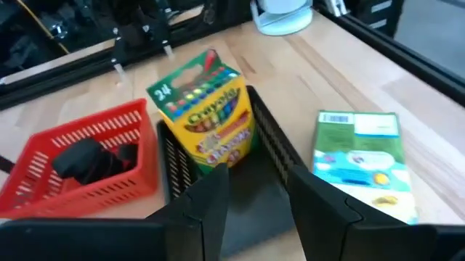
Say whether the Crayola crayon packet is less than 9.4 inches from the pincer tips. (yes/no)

yes

